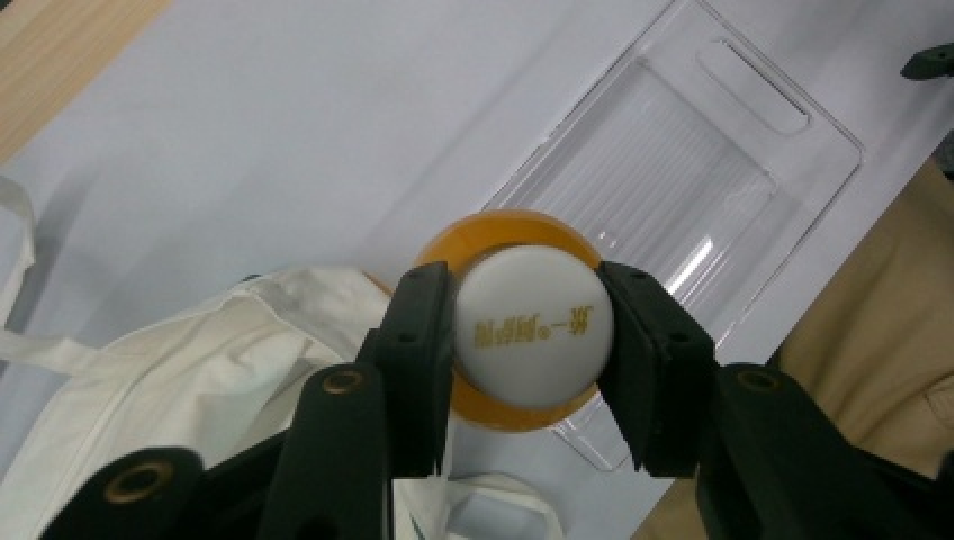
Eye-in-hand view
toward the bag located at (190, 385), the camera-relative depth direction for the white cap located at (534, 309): farther
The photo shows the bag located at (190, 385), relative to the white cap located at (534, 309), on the left.
